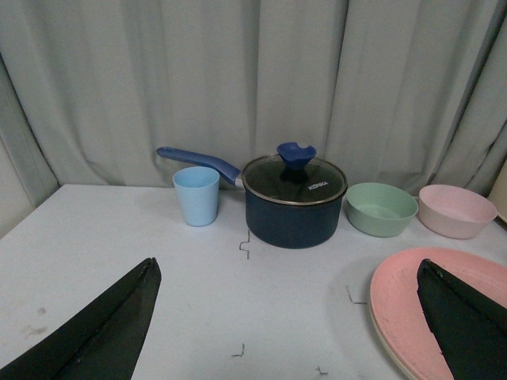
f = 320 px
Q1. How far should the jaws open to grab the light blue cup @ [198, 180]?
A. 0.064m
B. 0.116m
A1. A. 0.064m

